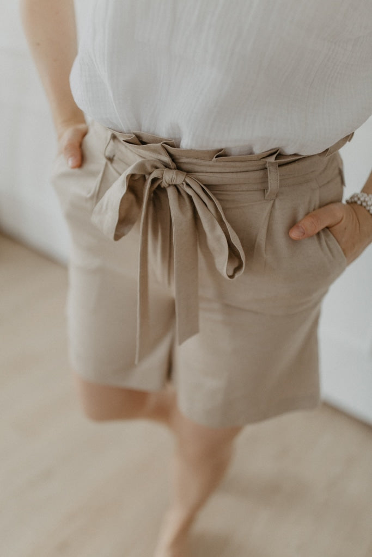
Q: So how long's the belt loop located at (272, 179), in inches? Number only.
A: 1.9
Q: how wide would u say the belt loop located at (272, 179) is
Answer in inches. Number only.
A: 0.5
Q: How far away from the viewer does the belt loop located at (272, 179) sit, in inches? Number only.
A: 37.6
